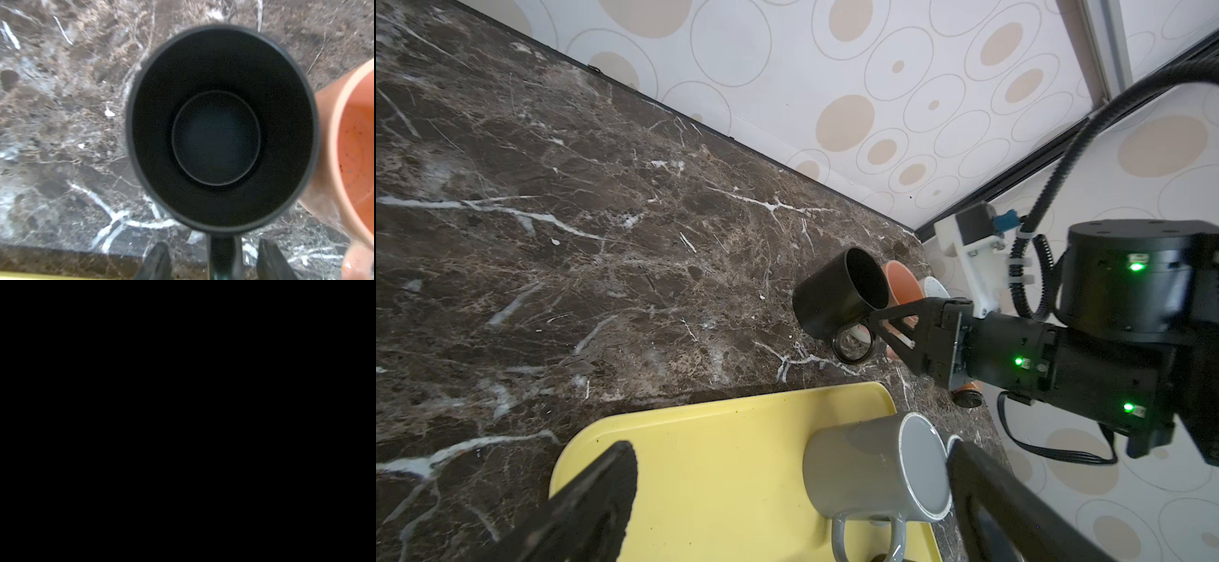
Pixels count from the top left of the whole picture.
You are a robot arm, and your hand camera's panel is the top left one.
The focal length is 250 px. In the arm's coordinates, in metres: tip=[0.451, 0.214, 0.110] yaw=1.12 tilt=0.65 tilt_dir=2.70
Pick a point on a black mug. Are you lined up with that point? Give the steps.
Black mug: at (223, 128)
Spot straight below the gripper: (211, 239)
Gap right in the image ~ 0.008 m
Gap up in the image ~ 0.056 m
Image right, in the arm's axes = (cos(yaw), sin(yaw)) = (cos(1.12), sin(1.12)) = (0.436, 0.900)
Image up, in the arm's axes = (-sin(yaw), cos(yaw)) = (-0.900, 0.436)
Move = gap right * image right + gap up * image up = 0.008 * (0.436, 0.900) + 0.056 * (-0.900, 0.436) = (-0.047, 0.032) m
New position = tip + move = (0.451, 0.214) + (-0.047, 0.032) = (0.404, 0.246) m
Length of the move = sqrt((-0.047)**2 + 0.032**2) = 0.057 m
Lined up (within 0.02 m)? 0.057 >= 0.02, so no
